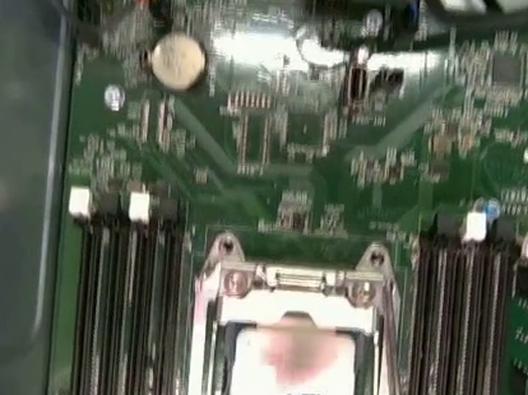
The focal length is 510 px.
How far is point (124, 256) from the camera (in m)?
0.187
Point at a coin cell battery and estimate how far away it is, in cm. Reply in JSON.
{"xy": [179, 61], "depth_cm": 18.5}
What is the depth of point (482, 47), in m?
0.191
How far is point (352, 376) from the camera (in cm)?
18.3
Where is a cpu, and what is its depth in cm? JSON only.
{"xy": [286, 372], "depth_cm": 18.2}
